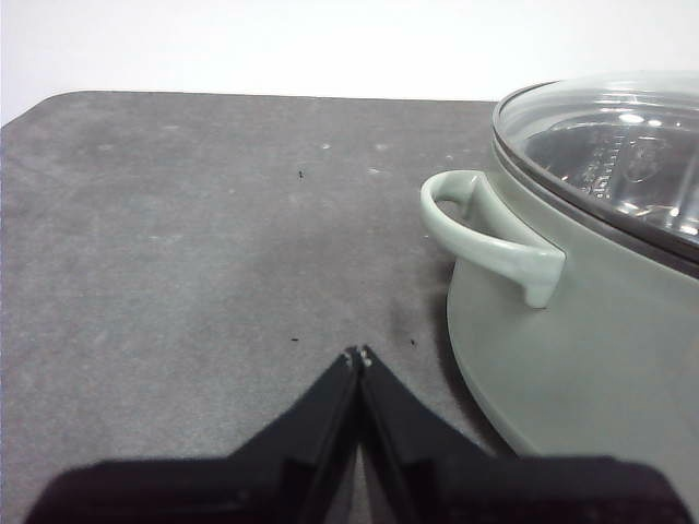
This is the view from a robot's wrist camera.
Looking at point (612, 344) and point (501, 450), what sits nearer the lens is point (612, 344).
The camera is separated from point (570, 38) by 70.5 centimetres.
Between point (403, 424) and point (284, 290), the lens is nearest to point (403, 424).
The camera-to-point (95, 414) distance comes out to 25.3 centimetres.
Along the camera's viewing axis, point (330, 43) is 69.2 centimetres out.
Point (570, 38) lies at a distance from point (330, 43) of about 33.9 centimetres.
